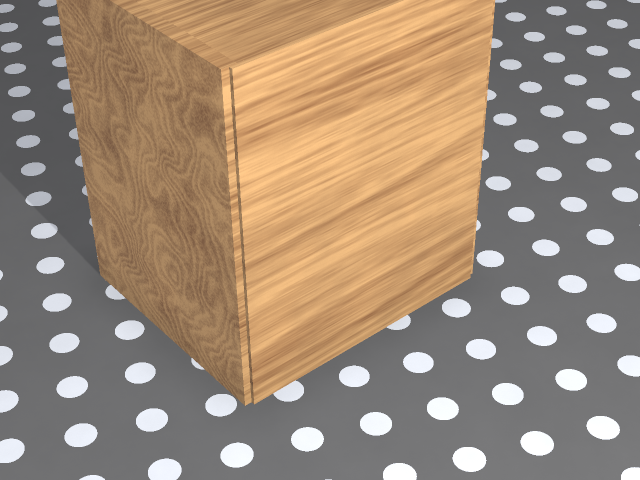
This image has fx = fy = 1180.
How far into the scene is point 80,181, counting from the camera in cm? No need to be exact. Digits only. 118
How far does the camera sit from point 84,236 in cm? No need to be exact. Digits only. 111
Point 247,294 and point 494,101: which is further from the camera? point 494,101
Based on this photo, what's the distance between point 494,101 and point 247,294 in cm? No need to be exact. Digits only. 54
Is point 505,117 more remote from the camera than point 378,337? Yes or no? Yes
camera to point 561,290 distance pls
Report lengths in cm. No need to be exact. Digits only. 104
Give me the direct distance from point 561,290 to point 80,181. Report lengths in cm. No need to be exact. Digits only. 49
